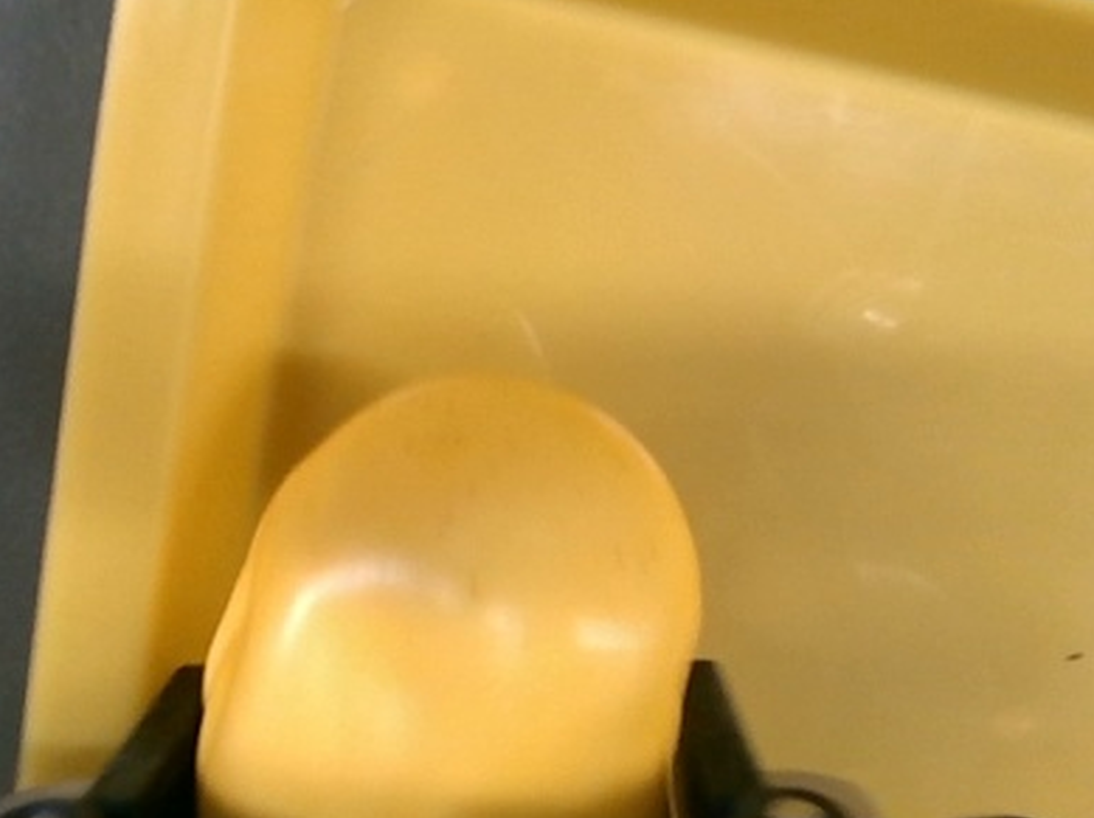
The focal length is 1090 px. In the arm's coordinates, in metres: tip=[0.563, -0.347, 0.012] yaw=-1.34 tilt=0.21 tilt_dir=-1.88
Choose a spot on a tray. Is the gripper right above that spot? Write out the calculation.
Tray: at (954, 200)
Where the gripper would land: (449, 758)
Error right in the image ≈ 0.085 m
Error up in the image ≈ 0.081 m
Image right, in the arm's axes = (cos(yaw), sin(yaw)) = (cos(-1.34), sin(-1.34)) = (0.229, -0.973)
Image up, in the arm's axes = (-sin(yaw), cos(yaw)) = (0.973, 0.229)
Move = error right × image right + error up × image up = 0.085 × (0.229, -0.973) + 0.081 × (0.973, 0.229) = (0.098, -0.064) m
Goal = tip + move = (0.563, -0.347) + (0.098, -0.064) = (0.661, -0.411) m
Distance to move = √(0.098² + (-0.064)²) = 0.117 m
Lined up (within 0.02 m)? 0.117 ≥ 0.02, so no
